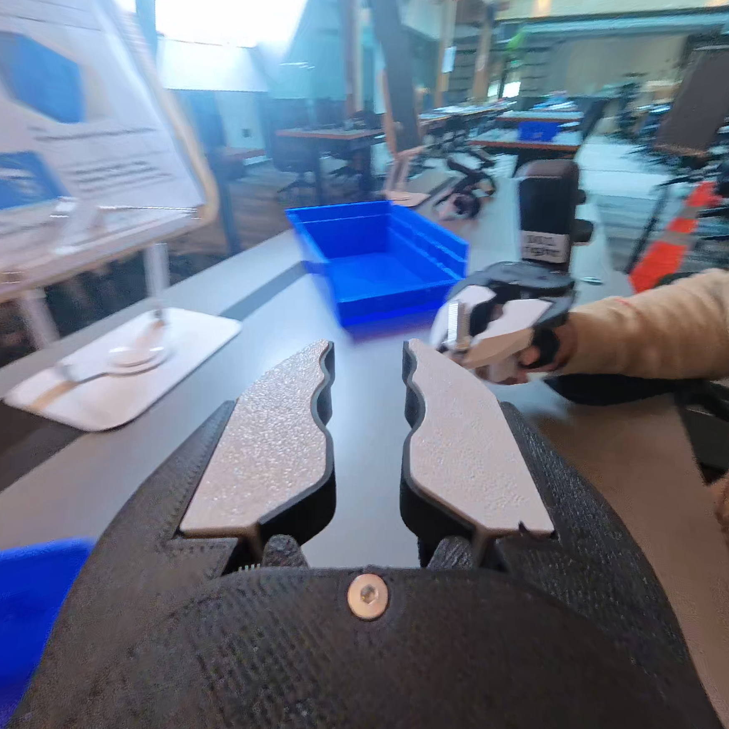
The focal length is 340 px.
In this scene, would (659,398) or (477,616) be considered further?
(659,398)

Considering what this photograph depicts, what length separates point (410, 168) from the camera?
4.936m

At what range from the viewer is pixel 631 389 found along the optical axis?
374 mm

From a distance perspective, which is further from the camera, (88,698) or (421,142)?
(421,142)

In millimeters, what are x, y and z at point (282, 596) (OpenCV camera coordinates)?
(-12, 34, 50)

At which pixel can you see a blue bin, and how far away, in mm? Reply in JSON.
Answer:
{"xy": [377, 261], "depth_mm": 698}

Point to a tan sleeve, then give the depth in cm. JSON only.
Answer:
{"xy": [663, 325], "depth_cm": 34.4}

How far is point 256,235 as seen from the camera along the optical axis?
10.019 ft

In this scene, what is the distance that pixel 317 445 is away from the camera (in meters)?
0.081

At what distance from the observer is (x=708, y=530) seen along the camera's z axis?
10.32 inches

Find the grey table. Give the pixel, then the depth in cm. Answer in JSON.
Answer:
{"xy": [273, 312], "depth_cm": 53.8}

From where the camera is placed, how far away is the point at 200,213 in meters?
0.429

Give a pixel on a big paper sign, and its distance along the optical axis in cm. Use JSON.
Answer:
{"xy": [56, 109], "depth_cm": 30.2}

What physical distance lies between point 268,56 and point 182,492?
2.505 feet

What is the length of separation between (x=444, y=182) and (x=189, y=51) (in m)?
1.256

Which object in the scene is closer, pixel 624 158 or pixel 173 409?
pixel 173 409

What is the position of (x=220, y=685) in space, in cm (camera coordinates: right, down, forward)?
(-1.8, 4.0, 4.2)

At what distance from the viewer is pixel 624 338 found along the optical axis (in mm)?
343

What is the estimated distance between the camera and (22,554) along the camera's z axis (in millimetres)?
158

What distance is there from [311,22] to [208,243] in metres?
4.536

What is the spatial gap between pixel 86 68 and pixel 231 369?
31.9 centimetres
